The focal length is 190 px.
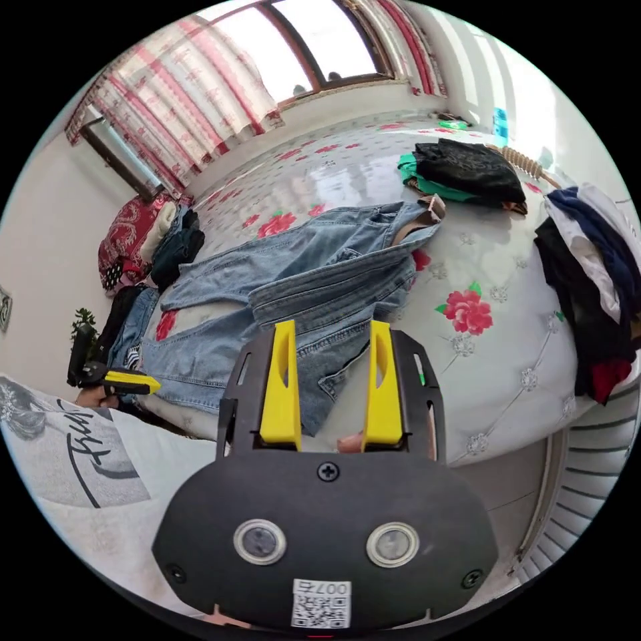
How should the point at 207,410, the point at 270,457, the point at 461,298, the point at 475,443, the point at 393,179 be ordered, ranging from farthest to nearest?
the point at 393,179 > the point at 207,410 > the point at 461,298 > the point at 475,443 > the point at 270,457

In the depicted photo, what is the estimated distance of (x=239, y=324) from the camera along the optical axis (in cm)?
42.2

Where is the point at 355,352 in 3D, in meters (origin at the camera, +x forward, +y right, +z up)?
(0.283, 0.050, -0.037)

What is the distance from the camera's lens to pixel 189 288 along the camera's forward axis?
65.7cm

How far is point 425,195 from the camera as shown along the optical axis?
0.399m

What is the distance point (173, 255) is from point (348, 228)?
0.881 m

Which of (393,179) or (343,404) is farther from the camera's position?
(393,179)

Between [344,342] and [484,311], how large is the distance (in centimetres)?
25.1

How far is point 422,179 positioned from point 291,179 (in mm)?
718

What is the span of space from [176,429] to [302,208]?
842 mm

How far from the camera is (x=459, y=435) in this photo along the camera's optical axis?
202 mm

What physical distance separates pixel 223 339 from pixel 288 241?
0.331 meters

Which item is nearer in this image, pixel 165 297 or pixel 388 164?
pixel 388 164

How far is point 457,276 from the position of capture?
0.962 ft

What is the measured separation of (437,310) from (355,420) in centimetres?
22.6

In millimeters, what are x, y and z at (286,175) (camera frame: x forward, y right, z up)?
(844, -204, 856)

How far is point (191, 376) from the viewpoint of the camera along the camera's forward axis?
435 millimetres

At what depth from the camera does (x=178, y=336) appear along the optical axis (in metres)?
0.546

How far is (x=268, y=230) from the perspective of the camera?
23.56 inches

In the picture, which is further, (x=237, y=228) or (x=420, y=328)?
(x=237, y=228)

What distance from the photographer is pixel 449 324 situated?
270mm

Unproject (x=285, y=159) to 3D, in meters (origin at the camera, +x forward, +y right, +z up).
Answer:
(1.054, -0.280, 1.247)

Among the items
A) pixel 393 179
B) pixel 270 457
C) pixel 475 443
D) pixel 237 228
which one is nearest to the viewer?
pixel 270 457
